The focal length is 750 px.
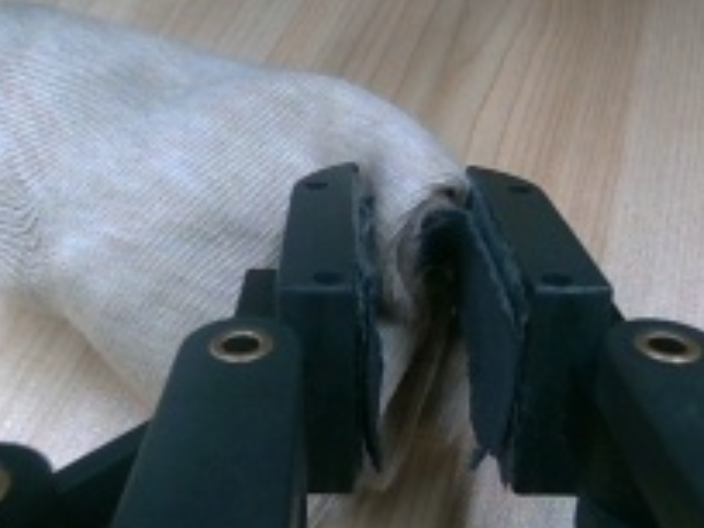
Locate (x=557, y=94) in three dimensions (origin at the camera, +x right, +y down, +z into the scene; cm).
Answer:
(4.2, -3.4, 15.1)

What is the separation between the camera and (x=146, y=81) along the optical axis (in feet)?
0.35

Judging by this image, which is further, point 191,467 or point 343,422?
point 343,422

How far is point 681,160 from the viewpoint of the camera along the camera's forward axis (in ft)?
0.46

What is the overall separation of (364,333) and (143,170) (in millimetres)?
42

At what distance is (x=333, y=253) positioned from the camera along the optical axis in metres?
0.08

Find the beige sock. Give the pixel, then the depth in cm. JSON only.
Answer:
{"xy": [94, 201], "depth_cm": 10.0}

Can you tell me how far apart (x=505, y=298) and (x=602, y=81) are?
0.09m

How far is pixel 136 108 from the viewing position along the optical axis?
105 millimetres

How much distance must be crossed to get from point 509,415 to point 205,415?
0.04 meters

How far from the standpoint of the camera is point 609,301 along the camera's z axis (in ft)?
0.25

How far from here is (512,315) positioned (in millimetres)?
79

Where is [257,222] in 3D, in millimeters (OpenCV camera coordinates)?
(-13, -6, 102)

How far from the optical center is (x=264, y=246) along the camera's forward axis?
4.01 inches

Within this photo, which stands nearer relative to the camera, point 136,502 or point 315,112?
point 136,502

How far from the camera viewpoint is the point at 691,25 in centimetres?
15.9

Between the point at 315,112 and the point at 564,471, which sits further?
the point at 315,112
